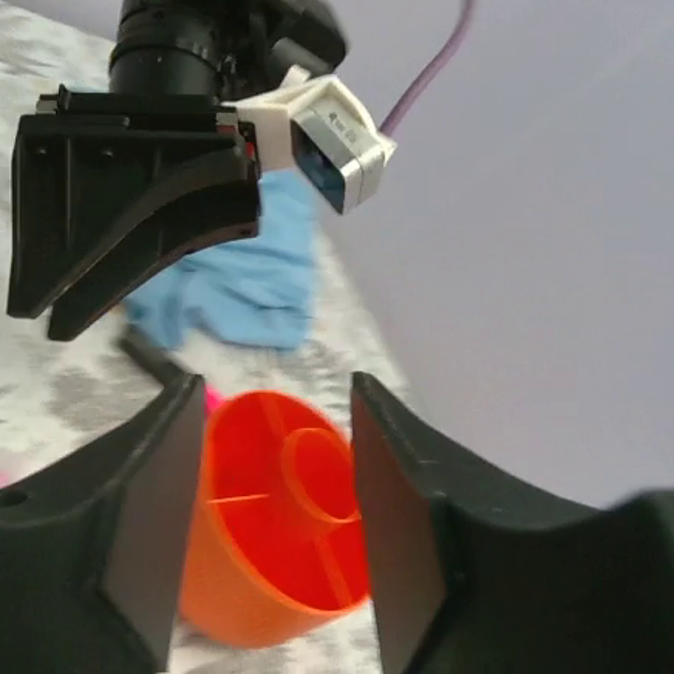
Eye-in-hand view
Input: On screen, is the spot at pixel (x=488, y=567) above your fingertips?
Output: No
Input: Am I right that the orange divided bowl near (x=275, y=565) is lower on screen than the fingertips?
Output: Yes
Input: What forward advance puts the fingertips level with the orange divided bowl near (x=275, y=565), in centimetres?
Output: About 4.1 cm
